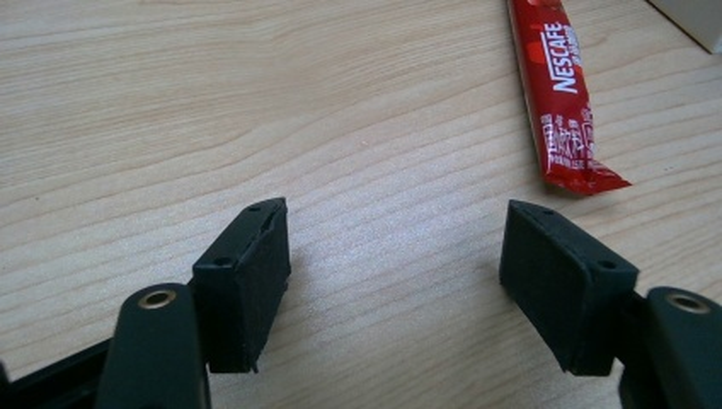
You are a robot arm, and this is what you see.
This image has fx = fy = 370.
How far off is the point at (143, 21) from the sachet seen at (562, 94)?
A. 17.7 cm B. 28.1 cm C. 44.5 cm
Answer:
A.
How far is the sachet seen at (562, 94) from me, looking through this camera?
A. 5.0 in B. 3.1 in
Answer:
A.
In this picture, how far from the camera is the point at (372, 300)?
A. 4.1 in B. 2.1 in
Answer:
A.
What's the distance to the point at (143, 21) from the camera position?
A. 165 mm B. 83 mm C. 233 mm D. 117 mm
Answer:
A.
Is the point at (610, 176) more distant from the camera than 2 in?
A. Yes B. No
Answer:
A.
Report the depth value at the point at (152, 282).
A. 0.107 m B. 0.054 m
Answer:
A.
